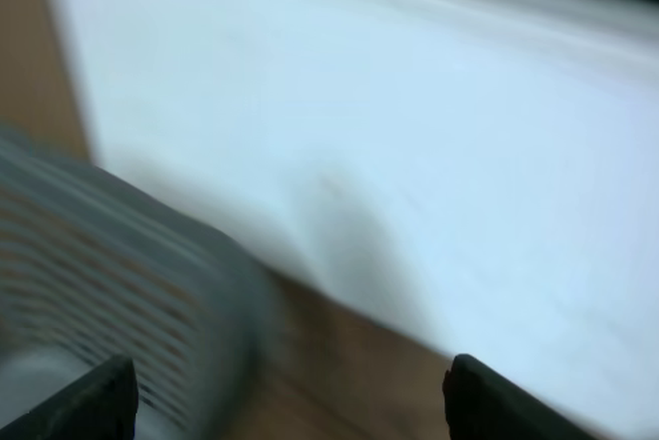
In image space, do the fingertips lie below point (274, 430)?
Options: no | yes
no
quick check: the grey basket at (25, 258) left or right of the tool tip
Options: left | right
left
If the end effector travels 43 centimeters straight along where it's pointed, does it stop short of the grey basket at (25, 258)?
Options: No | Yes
No
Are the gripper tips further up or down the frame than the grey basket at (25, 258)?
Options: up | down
down
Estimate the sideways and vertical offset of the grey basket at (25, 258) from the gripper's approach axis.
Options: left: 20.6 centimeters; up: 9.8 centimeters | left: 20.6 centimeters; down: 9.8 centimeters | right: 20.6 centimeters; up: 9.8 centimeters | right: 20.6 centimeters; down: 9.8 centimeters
left: 20.6 centimeters; down: 9.8 centimeters
